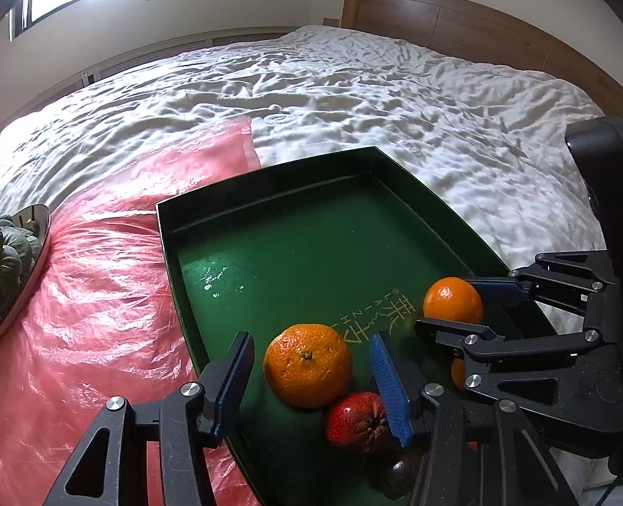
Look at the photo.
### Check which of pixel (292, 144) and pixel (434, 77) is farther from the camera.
Pixel (434, 77)

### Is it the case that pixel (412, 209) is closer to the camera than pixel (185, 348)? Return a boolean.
False

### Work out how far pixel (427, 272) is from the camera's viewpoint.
19.7 cm

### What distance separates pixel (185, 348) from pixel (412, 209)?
22.6 cm

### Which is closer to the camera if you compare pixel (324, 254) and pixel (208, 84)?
Pixel (324, 254)

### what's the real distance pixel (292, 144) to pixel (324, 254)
15.7 cm

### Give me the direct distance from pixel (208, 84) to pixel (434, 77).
70.6 cm

